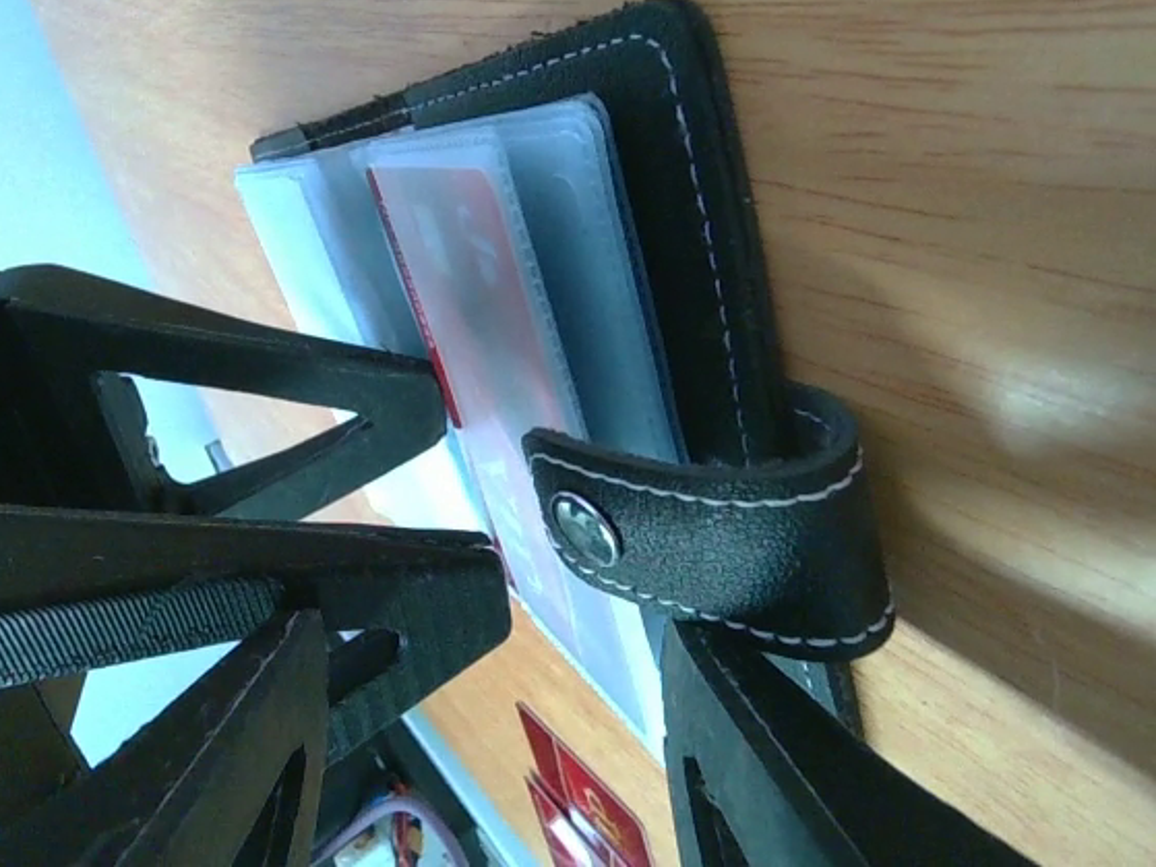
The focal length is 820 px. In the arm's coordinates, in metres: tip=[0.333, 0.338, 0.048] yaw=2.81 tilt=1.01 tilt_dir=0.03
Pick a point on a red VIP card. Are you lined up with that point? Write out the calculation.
Red VIP card: at (569, 783)
Where the gripper would land if lowered straight down: (711, 514)
Error right in the image ~ -0.019 m
Error up in the image ~ -0.146 m
Image right, in the arm's axes = (cos(yaw), sin(yaw)) = (cos(2.81), sin(2.81)) = (-0.946, 0.326)
Image up, in the arm's axes = (-sin(yaw), cos(yaw)) = (-0.326, -0.946)
Move = error right * image right + error up * image up = -0.019 * (-0.946, 0.326) + (-0.146) * (-0.326, -0.946) = (0.066, 0.132) m
New position = tip + move = (0.333, 0.338) + (0.066, 0.132) = (0.399, 0.470) m
Distance to move = sqrt(0.066**2 + 0.132**2) = 0.148 m
Lined up (within 0.02 m)? 0.148 >= 0.02, so no
